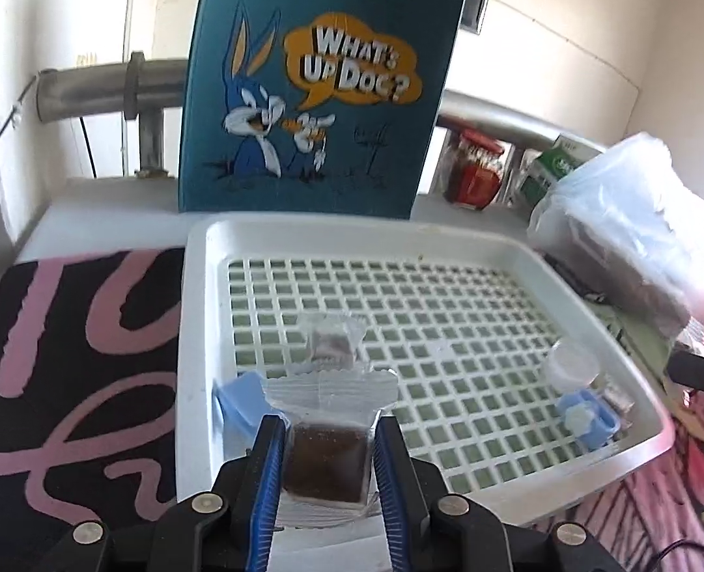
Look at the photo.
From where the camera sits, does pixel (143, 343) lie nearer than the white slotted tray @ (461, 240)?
yes
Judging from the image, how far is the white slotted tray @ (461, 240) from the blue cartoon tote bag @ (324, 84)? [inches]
around 7.8 in
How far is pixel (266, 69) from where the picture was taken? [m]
around 0.326 m
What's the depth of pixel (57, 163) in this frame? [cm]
around 38.0 cm
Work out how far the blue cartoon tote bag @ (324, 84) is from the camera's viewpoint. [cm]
around 35.4 cm
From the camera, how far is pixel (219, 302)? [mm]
around 246 mm
